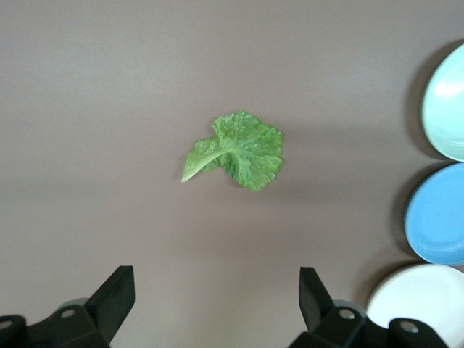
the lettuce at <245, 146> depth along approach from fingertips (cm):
29.2
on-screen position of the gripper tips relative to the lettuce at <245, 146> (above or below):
below
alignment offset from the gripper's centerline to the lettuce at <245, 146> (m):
right by 0.027, up by 0.085
